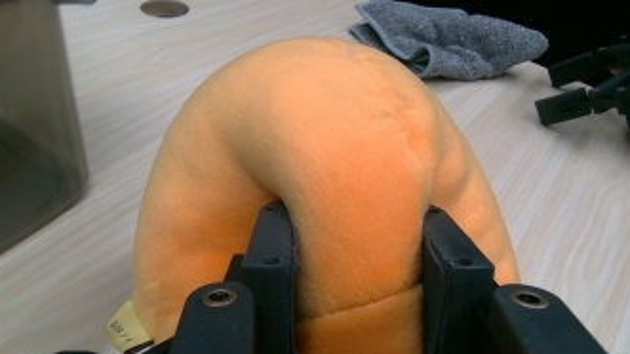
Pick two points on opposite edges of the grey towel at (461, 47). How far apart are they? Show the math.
True size: about 18.0 cm
Edges: (355, 26), (527, 60)
Apparent size = sqrt((527 - 355)^2 + (60 - 26)^2) = 175 px
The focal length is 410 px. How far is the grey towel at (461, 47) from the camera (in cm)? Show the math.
Depth = focal length * true size / apparent size = 410 * 18.0 / 175 = 42.2 cm
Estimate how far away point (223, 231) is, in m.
0.11
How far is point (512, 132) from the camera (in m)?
0.36
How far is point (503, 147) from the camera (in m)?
0.34
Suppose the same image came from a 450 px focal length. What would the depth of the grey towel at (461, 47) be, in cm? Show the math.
Depth = focal length * true size / apparent size = 450 * 18.0 / 175 = 46.3 cm
